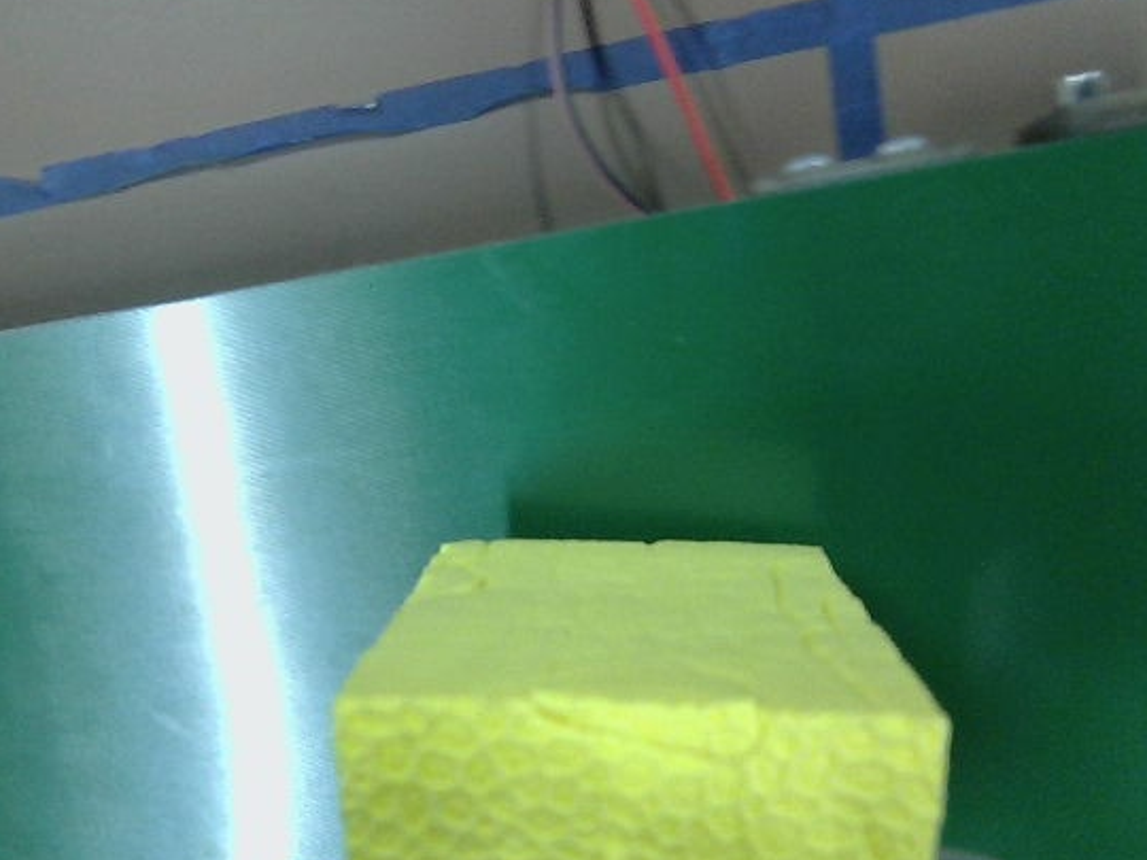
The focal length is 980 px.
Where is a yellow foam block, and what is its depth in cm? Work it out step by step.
Position in the image: (612, 746)
Edge pixels: (338, 747), (946, 747)
Apparent span = 946 − 338 = 608 px
Physical span ≈ 6.4 cm
Distance = focal length × physical span ÷ apparent span = 980 × 6.4 ÷ 608 = 10.3 cm
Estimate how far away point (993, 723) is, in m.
0.156
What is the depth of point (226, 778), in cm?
18.2
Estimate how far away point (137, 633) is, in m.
0.182
